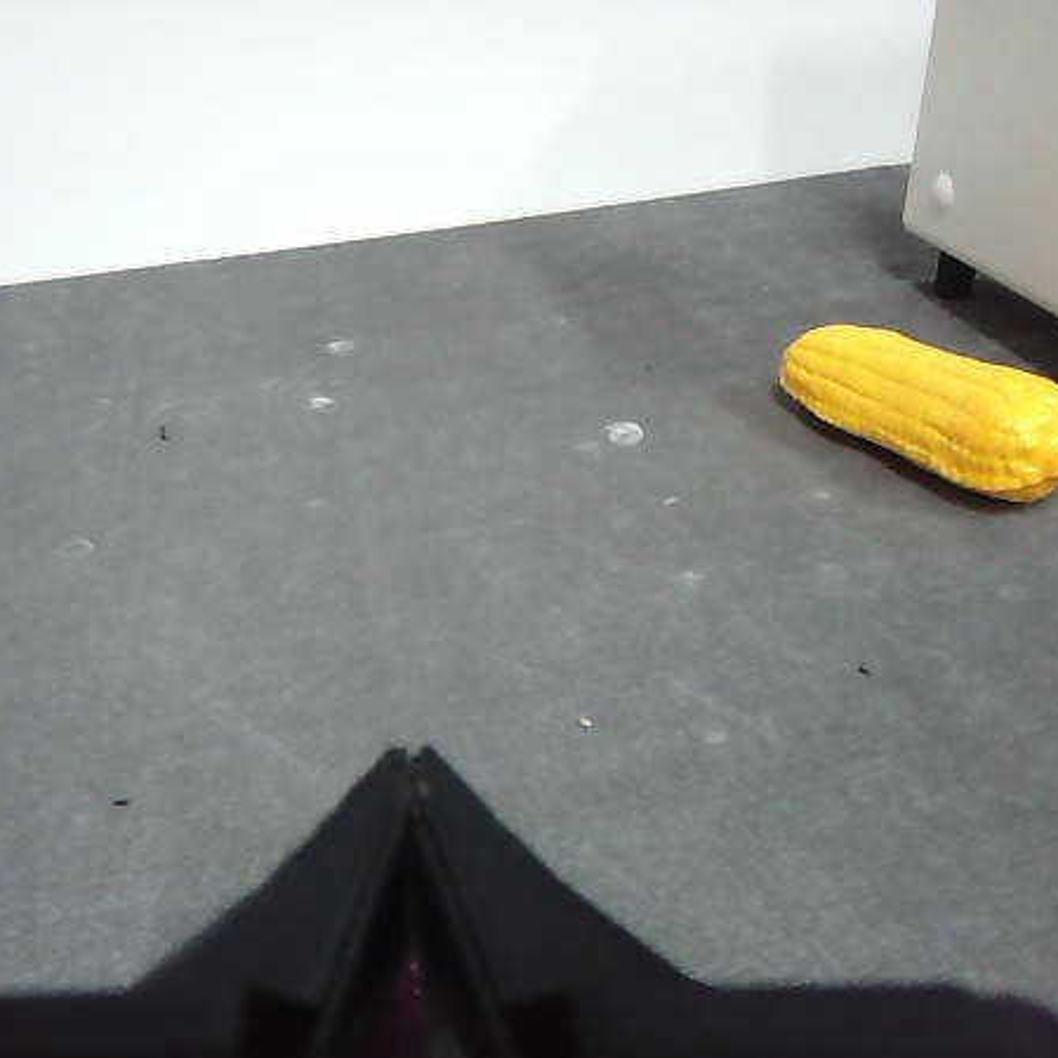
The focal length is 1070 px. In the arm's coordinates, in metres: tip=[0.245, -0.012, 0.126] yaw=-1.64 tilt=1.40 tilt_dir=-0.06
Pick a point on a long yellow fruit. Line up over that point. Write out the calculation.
Long yellow fruit: at (995, 430)
Spot straight below the gripper: below the picture
Error right in the picture ~ 0.194 m
Error up in the picture ~ 0.247 m
Picture right, in the arm's axes = (cos(yaw), sin(yaw)) = (cos(-1.64), sin(-1.64)) = (-0.069, -0.998)
Picture up, in the arm's axes = (-sin(yaw), cos(yaw)) = (0.998, -0.069)
Move = error right * picture right + error up * picture up = 0.194 * (-0.069, -0.998) + 0.247 * (0.998, -0.069) = (0.233, -0.211) m
New position = tip + move = (0.245, -0.012) + (0.233, -0.211) = (0.478, -0.223) m
Length of the move = sqrt(0.233**2 + (-0.211)**2) = 0.314 m
Lined up before the move (within 0.02 m)? 0.314 >= 0.02, so no
